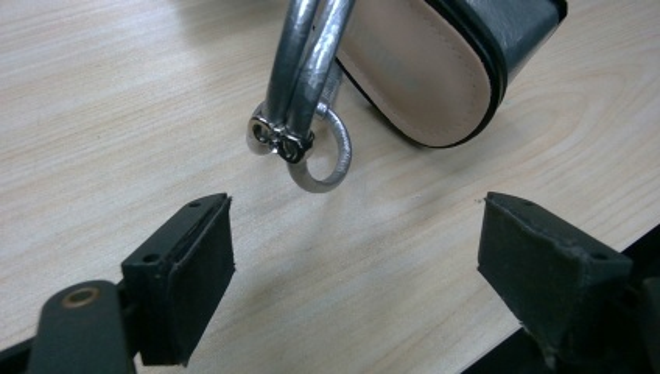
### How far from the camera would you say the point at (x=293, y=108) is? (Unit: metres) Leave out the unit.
0.08

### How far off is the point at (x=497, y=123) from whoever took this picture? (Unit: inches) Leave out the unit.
6

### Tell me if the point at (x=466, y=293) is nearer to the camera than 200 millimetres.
yes

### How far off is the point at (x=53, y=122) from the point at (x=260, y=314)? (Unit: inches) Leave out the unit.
5

